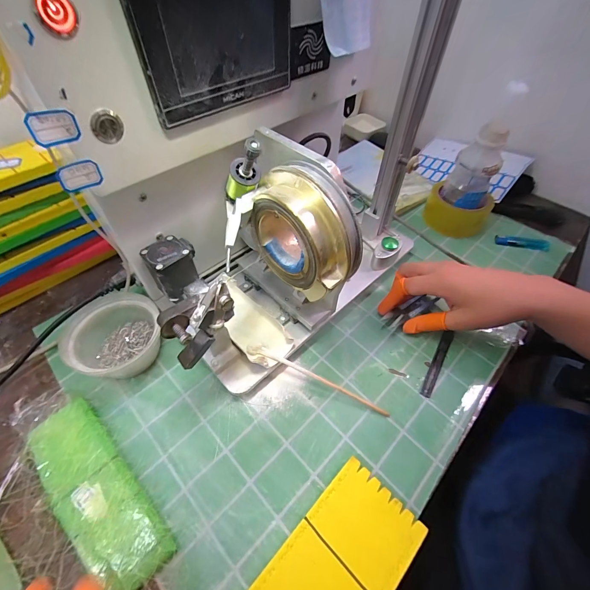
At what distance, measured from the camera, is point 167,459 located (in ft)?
0.969

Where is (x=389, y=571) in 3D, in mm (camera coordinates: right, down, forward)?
(75, 219, 237)

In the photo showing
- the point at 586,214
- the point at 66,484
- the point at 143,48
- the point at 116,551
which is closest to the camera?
the point at 143,48

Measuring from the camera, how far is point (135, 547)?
0.802 feet

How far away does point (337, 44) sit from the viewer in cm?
29.1

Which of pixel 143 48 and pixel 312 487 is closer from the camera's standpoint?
pixel 143 48

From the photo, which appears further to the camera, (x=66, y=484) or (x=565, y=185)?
(x=565, y=185)

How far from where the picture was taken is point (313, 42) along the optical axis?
287 mm

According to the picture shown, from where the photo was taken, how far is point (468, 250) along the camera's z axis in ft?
1.586

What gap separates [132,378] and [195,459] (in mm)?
121

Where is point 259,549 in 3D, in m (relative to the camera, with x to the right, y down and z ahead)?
(-0.030, 0.215, 0.253)

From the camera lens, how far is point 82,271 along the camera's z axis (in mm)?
438

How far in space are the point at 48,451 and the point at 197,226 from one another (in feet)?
0.922

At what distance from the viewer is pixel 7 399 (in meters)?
0.327

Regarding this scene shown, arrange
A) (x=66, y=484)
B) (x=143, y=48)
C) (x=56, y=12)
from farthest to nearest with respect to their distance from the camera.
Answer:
(x=66, y=484) → (x=143, y=48) → (x=56, y=12)

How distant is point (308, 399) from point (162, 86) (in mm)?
313

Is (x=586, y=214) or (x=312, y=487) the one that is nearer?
(x=312, y=487)

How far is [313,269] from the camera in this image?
0.838ft

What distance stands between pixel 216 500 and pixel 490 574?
0.263 meters

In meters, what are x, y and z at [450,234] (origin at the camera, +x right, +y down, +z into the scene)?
(0.265, -0.104, 0.511)

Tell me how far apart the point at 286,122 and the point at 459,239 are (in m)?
0.348

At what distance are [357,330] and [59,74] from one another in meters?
0.356

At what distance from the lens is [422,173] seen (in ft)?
2.044
